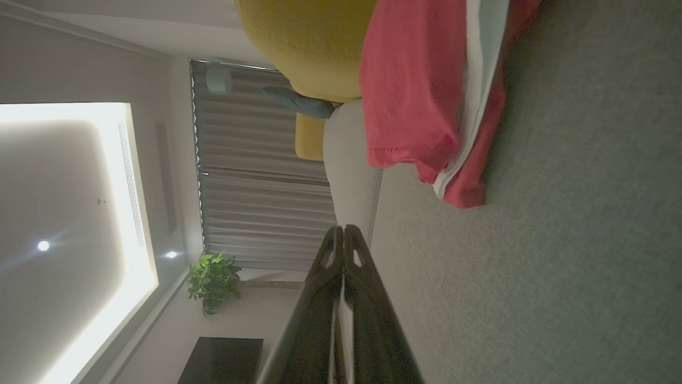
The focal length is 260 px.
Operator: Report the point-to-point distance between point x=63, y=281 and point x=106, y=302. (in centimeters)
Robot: It's about 68 centimetres.
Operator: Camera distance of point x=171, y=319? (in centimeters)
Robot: The depth is 319 centimetres.
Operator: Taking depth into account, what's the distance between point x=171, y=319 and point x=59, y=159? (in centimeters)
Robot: approx 210 centimetres
